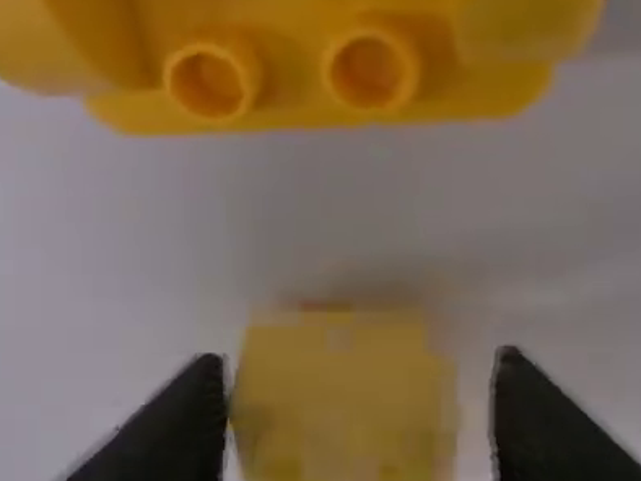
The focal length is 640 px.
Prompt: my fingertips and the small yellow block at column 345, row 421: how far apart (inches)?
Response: around 0.5 inches

